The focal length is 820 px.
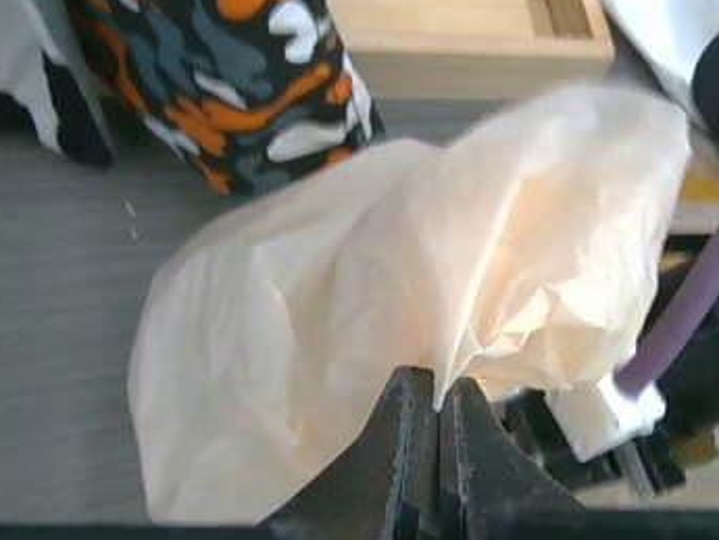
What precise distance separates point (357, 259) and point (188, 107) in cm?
23.4

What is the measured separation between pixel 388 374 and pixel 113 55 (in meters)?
0.300

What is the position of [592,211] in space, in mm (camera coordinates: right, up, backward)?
(42, 10, -144)

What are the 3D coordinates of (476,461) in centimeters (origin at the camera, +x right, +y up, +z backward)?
(1.4, -2.3, -9.7)

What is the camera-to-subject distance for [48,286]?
0.486 metres

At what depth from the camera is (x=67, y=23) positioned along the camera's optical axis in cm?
36.1

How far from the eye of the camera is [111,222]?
20.04 inches

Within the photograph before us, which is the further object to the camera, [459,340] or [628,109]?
[628,109]

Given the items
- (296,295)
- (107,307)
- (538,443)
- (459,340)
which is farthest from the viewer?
(107,307)

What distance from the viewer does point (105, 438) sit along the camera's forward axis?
0.456 metres

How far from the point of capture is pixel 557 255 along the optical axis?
14.1cm

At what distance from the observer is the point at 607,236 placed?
142 millimetres

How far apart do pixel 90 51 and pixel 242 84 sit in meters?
0.112

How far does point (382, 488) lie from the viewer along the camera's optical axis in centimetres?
9.0

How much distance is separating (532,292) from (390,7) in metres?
0.519

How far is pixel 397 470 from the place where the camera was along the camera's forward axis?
95 mm

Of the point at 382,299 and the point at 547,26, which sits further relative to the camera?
the point at 547,26

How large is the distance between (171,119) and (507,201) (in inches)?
11.54

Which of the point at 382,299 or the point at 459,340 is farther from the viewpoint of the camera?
the point at 382,299

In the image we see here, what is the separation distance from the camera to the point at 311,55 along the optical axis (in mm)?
346

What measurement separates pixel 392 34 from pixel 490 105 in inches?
3.94

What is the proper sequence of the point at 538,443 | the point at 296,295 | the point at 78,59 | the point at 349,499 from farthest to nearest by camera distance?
the point at 78,59, the point at 538,443, the point at 296,295, the point at 349,499

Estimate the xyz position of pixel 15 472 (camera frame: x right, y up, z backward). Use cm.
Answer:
(-17.6, -10.5, -44.2)
